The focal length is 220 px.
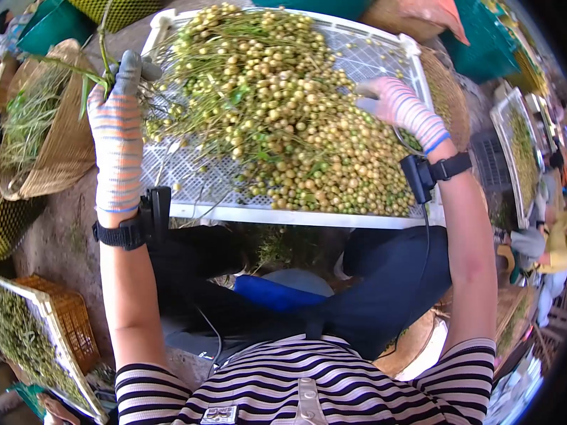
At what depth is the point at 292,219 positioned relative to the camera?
409 mm

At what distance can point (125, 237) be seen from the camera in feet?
0.571

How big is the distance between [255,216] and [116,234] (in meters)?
0.268

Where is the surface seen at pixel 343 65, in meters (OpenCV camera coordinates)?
(0.175, -0.391, 0.475)

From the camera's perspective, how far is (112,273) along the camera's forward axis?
6.86 inches

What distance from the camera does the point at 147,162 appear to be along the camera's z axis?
0.418 meters

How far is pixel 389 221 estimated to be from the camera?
0.447 metres

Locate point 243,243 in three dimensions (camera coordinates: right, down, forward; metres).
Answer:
(-0.121, 0.095, 0.660)

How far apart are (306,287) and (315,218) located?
0.808ft

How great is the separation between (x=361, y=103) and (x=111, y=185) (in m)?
0.362

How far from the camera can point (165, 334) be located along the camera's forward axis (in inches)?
11.83

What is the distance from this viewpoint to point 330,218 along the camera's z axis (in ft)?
1.374

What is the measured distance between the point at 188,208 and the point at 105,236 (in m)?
0.234

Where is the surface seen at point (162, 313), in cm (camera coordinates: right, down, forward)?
(-18.8, 16.4, 28.2)

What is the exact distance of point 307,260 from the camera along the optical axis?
75.3 cm

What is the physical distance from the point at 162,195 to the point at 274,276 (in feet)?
1.373

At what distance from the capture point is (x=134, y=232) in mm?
182
